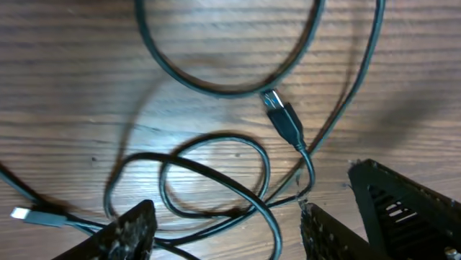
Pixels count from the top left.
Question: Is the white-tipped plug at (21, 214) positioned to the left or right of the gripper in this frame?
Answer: left

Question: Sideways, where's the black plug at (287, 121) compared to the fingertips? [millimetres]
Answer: 40mm right

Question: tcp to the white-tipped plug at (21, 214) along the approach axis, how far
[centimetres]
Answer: around 4.7cm

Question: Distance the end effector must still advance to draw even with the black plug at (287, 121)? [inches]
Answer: around 3.1in

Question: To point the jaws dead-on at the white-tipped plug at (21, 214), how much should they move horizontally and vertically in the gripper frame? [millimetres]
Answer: 143mm left / 50mm down

